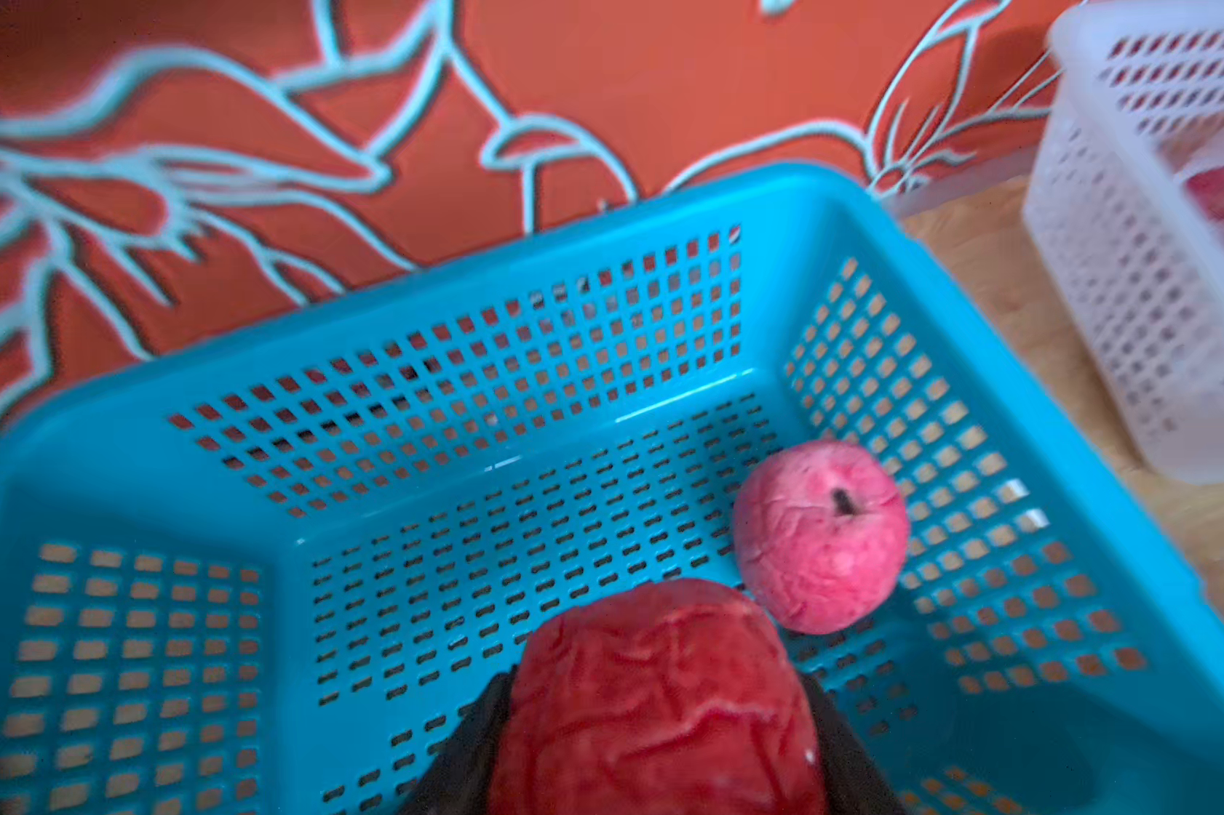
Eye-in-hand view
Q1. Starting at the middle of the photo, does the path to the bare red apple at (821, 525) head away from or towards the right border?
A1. Towards

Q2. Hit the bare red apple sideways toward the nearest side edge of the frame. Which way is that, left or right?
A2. Right

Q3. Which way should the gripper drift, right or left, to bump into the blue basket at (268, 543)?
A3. Left

